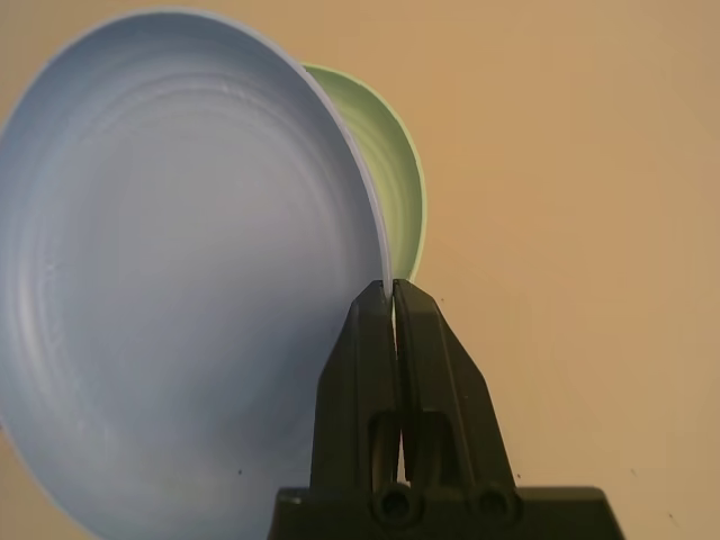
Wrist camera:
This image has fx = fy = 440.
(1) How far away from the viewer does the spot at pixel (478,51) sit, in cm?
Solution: 24.8 centimeters
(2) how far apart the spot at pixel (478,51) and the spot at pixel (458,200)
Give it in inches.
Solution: 3.5 inches
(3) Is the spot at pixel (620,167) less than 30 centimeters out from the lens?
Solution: yep
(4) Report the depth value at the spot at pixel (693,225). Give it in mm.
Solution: 194 millimeters
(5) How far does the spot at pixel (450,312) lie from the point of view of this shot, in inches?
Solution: 8.7 inches
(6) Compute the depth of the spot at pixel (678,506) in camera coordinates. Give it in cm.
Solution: 17.3 centimeters
